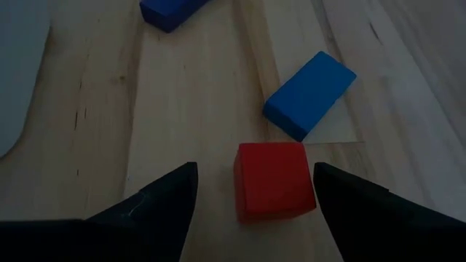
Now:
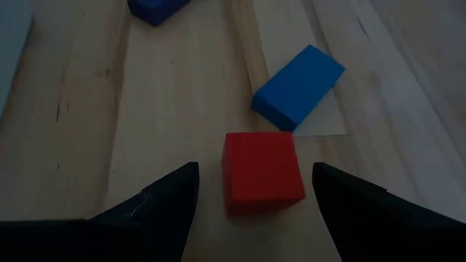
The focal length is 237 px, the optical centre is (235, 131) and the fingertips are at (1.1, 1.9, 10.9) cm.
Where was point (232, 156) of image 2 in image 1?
[246, 167]
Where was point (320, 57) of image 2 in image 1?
[331, 64]
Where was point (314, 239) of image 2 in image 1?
[323, 247]
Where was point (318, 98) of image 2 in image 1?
[328, 105]
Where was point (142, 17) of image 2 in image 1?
[155, 24]
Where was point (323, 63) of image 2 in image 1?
[334, 70]
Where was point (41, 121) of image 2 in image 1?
[61, 127]
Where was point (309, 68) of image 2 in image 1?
[320, 75]
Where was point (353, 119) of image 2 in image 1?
[364, 126]
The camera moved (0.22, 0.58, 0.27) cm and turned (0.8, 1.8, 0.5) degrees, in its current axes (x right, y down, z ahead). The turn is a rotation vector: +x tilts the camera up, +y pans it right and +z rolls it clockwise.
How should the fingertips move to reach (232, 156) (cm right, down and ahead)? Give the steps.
Same point in image 1: (246, 167)
Lens distortion: small
Corrected for the turn = (246, 167) rotated by (-0.8, -1.8, -0.5) degrees = (239, 170)
Parallax in y = 170 - 156 = 14 px
Pixels from centre = 170 - 131 = 39 px
Depth = (focal length * move down - pixels from centre * move ahead) / parallax = (237 * 0.58 - 39 * 0.27) / 14 = (137.46 - 10.53) / 14 = 126.93 / 14 = 9.1 cm
Right of the camera = (x - centre x) * depth / focal length = (232 - 235) * 9.1 / 237 = -0.1 cm
Down from the camera = (y - centre y) * depth / focal length = (156 - 131) * 9.1 / 237 = 1.0 cm
Offset = (right, down, depth) - fingertips = (-0.1, 1.0, 9.1) - (1.1, 1.9, 10.9) = (-1.2, -0.9, -1.8) cm
Between the fingers? maybe
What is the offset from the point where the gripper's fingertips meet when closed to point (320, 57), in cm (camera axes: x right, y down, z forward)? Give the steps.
Same point in image 1: (331, 64)
Lens distortion: small, but there's too little parallax to triangulate reliably
Depth ~ 15.4 cm
Right of the camera = (x - centre x) * depth / focal length = (320 - 235) * 15.4 / 237 = 5.5 cm
Down from the camera = (y - centre y) * depth / focal length = (57 - 131) * 15.4 / 237 = -4.8 cm
Offset = (right, down, depth) - fingertips = (5.5, -4.8, 15.4) - (1.1, 1.9, 10.9) = (4.4, -6.7, 4.5) cm
Between the fingers? no
